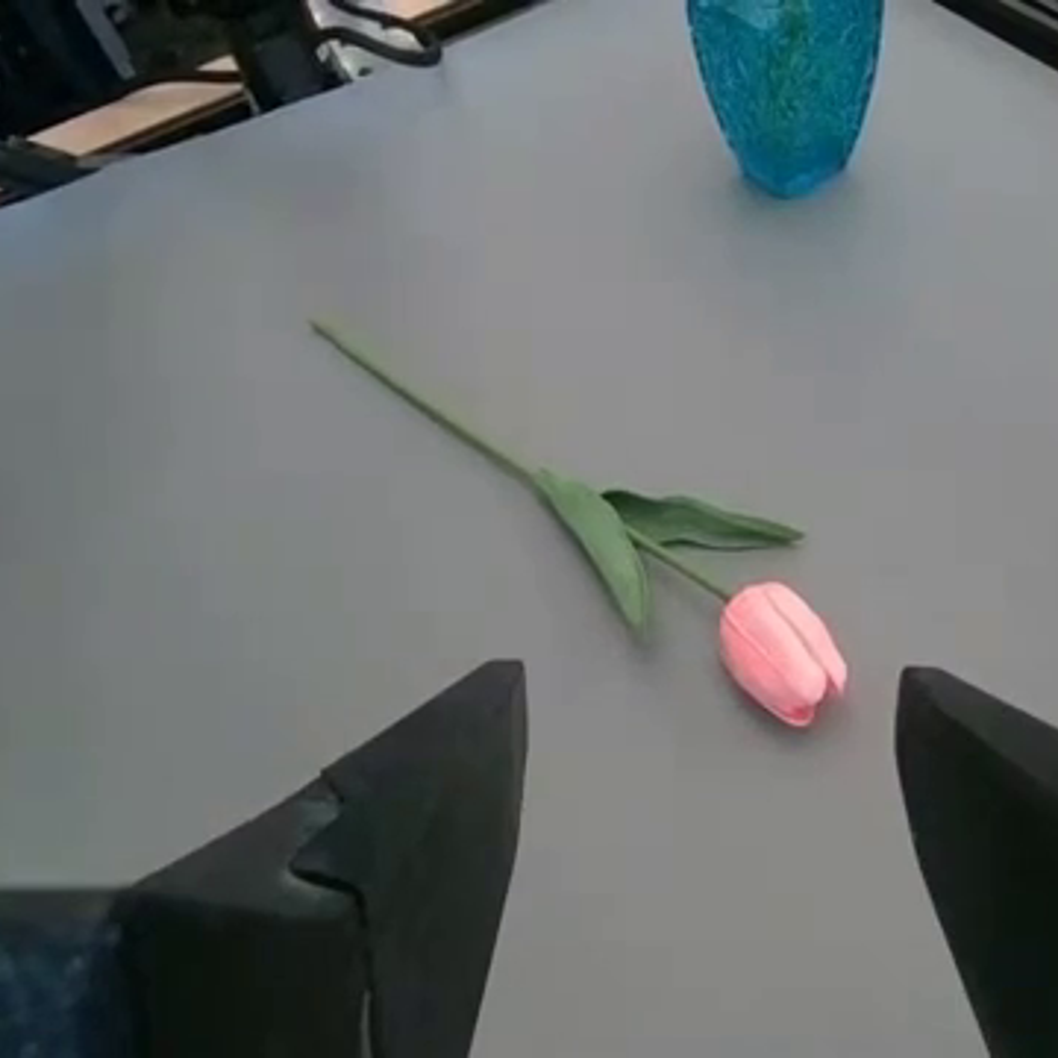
Question: If you start at the vase at x=786, y=48 and move toward the green leaf at x=589, y=518 in the picture, do you go down or up?
Answer: down

Question: The vase at x=786, y=48 remains still. In the picture, must the pink tulip at x=780, y=650 travel down or up to get to it?
Answer: up

Question: Toward the pink tulip at x=780, y=650: must the green leaf at x=589, y=518 shift left or right in the frame?
Answer: right

Question: In terms of the image's left and right, which way does the vase at x=786, y=48 go to reach the green leaf at x=589, y=518?
Answer: left

Question: The pink tulip at x=780, y=650 wider than 20 mm? Answer yes or no.
Answer: yes

